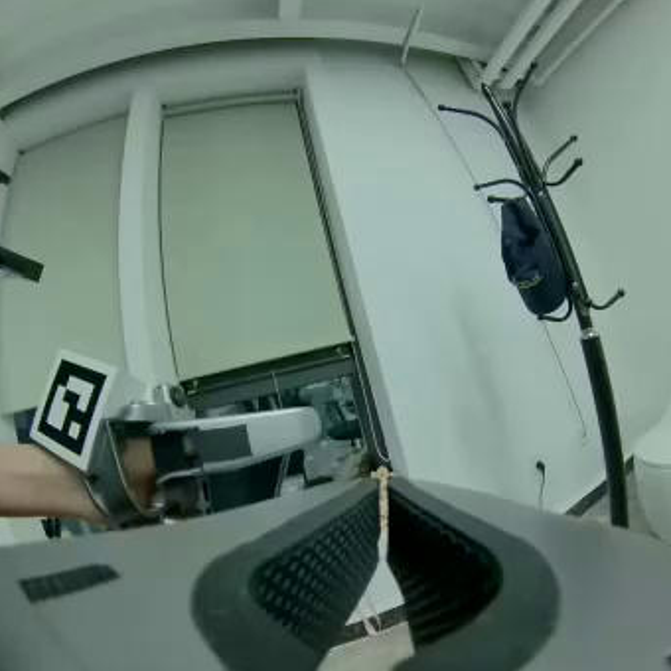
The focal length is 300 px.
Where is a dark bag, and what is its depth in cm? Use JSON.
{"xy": [531, 263], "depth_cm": 65.2}
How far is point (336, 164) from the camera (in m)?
1.17
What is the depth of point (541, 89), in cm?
151.8
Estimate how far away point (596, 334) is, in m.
0.64
